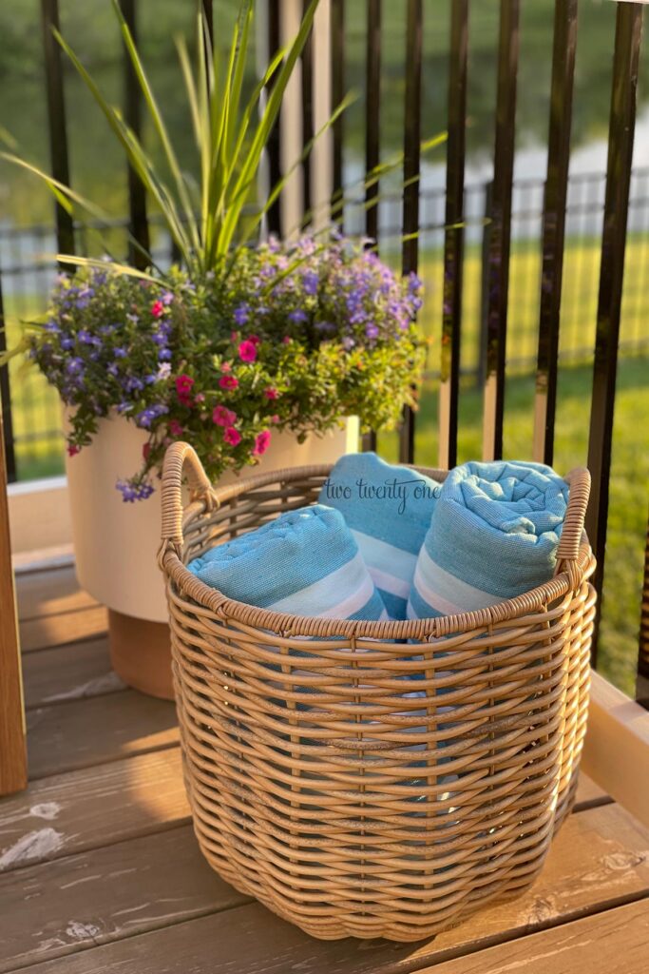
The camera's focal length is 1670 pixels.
Work out how far the basket rim is from the camera's viewpoint.
Options: 1.63 m | 0.38 m | 0.79 m
Answer: 1.63 m
What's the depth to the cream ceramic planter?
Options: 2.18 m | 1.14 m
Answer: 2.18 m
Give the depth of the woven wicker basket relative to the camera.
Options: 0.36 m | 1.67 m | 0.78 m | 3.57 m
Answer: 1.67 m
depth check: the point at x=467, y=746 vs the point at x=341, y=285, which is farther
Options: the point at x=341, y=285 | the point at x=467, y=746
Answer: the point at x=341, y=285
Find the real distance, not the image one, between the cream ceramic planter @ x=139, y=522 and the basket rim @ x=358, y=625.
Options: 4.80 m | 0.62 m | 2.43 m | 1.23 m
Answer: 0.62 m
When you look at this picture and think about how far things are from the camera, which would you say is nearer, the point at x=195, y=319 or the point at x=433, y=798?
Options: the point at x=195, y=319 | the point at x=433, y=798
Answer: the point at x=433, y=798
